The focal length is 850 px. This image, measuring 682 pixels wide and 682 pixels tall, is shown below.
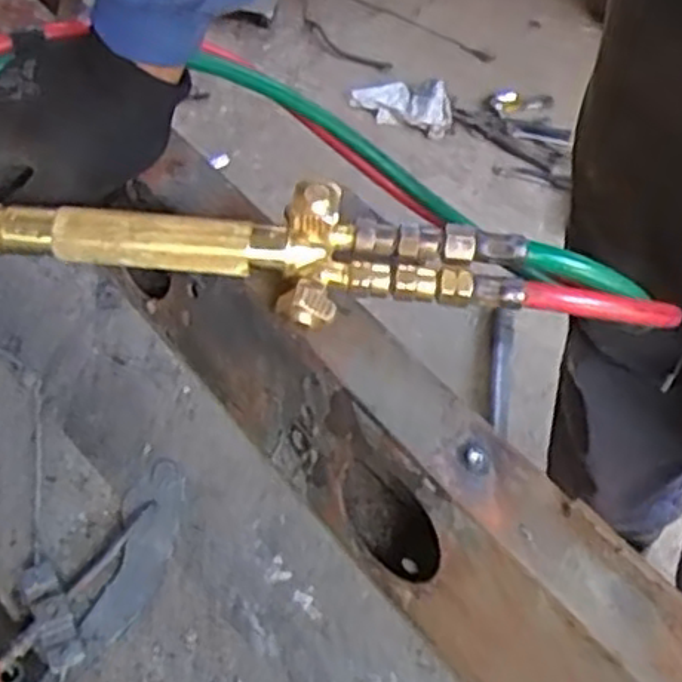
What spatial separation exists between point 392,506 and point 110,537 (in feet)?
1.130

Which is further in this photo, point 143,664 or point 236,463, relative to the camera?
point 236,463

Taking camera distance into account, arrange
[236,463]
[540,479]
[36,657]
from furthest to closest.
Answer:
[236,463], [36,657], [540,479]

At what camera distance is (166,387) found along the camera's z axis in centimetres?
115.7

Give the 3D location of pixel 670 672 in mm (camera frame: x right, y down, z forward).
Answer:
(123, 124, 349)

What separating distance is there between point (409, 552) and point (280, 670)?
55.7 cm

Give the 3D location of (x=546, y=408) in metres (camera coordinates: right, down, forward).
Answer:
(0.284, 0.092, 1.255)

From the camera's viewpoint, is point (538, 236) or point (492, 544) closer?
point (492, 544)

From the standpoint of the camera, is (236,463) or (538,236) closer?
(236,463)

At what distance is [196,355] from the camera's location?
490 mm

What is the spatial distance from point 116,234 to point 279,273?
8.3 centimetres

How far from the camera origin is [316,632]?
0.986 m

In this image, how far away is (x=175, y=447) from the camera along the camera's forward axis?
3.638 ft

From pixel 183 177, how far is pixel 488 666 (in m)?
0.290

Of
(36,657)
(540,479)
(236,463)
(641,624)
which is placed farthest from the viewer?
(236,463)

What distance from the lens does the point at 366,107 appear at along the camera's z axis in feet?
5.603

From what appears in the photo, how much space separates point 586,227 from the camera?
68.4 centimetres

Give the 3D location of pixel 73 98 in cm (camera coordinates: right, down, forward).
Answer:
(-14.2, -12.8, 43.2)

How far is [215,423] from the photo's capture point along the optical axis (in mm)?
1140

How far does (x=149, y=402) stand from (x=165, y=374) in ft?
0.165

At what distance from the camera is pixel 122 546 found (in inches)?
27.98

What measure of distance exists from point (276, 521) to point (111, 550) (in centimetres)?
38.2

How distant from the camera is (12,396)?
0.796m
